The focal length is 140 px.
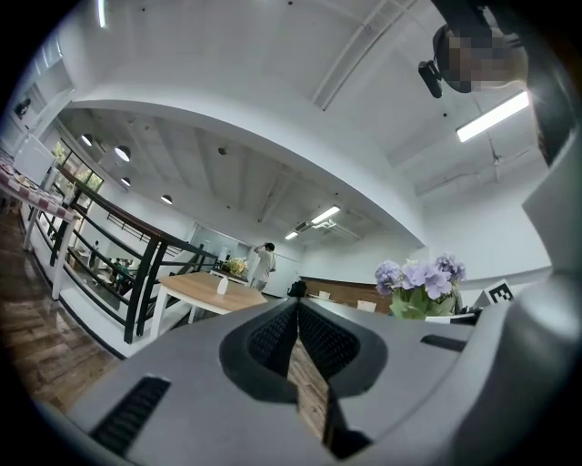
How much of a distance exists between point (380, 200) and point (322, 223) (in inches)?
92.28

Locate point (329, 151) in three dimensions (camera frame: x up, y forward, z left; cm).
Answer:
(98.0, 148.7, -44.6)

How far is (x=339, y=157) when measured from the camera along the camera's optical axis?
60.26 inches

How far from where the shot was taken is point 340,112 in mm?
1723

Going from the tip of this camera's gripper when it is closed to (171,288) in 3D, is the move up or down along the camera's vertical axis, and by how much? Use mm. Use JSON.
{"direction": "down", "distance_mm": 275}

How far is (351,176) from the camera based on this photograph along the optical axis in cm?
152.6

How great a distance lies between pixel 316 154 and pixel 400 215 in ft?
5.208

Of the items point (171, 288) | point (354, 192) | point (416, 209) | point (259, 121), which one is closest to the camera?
point (171, 288)

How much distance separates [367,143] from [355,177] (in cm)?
102.8

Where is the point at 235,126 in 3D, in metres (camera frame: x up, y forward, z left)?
(1.062, 1.116, 0.580)

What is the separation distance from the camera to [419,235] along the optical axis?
1962 mm

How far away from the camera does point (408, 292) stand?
183 millimetres

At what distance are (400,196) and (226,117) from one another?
2.738 m

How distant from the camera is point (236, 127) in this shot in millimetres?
1122

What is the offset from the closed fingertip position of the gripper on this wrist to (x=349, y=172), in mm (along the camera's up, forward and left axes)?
(788, 1417, -687)

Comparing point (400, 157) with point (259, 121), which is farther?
point (400, 157)

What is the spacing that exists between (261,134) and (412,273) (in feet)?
5.066

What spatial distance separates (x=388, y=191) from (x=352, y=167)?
783 millimetres

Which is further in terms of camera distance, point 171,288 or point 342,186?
point 342,186

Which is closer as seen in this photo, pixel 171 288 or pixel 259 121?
pixel 171 288

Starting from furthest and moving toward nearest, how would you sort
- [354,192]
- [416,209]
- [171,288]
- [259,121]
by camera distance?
[416,209] → [354,192] → [259,121] → [171,288]

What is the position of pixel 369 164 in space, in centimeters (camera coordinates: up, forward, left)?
(102.7, 178.0, -115.6)

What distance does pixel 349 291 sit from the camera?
382.7 cm

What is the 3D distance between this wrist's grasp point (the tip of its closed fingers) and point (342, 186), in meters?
1.634

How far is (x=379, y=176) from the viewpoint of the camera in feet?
5.957

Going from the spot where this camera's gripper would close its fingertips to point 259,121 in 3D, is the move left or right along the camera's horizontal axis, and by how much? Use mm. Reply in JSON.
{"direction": "left", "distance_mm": 366}

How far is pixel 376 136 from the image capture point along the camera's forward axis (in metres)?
1.890
